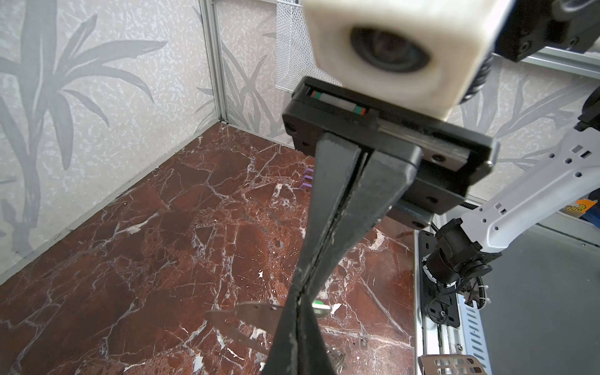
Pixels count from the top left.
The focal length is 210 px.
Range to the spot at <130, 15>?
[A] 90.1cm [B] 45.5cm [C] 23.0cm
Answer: [B] 45.5cm
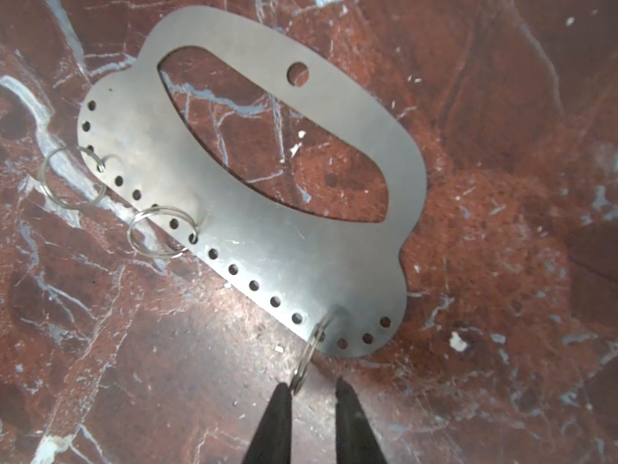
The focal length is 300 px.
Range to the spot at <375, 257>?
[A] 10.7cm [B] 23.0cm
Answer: [A] 10.7cm
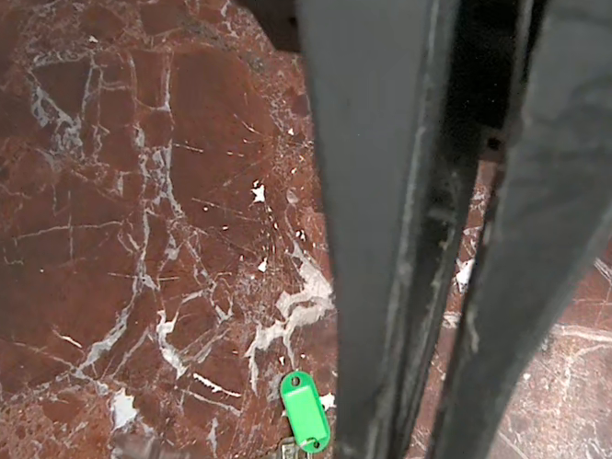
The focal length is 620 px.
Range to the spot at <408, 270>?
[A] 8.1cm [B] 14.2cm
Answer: [A] 8.1cm
